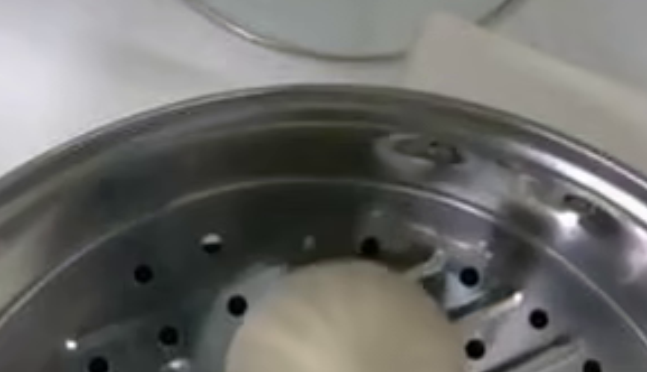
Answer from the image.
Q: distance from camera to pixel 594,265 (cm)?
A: 23.1 centimeters.
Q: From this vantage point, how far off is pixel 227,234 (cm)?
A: 25.0 centimeters.
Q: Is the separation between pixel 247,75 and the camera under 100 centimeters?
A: Yes.
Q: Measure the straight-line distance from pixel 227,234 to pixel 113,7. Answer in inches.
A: 9.0 inches.
